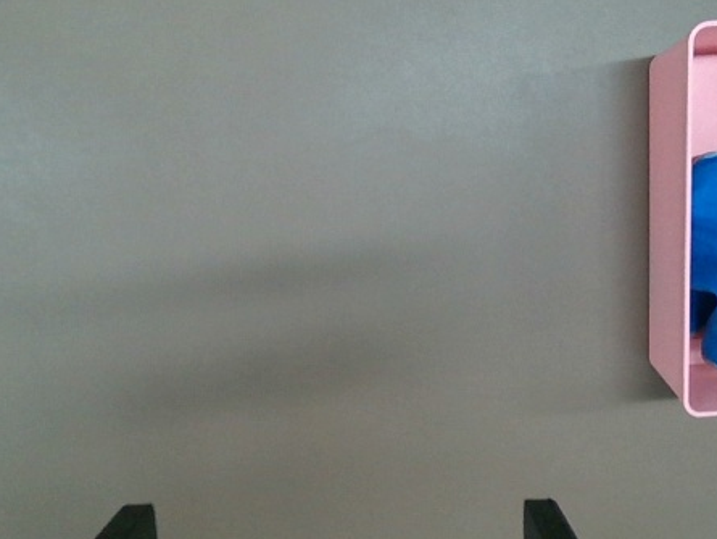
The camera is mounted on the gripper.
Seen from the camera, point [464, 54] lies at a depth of 574 mm.
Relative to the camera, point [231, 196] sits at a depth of 614 mm.
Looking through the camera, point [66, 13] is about 593 mm away.
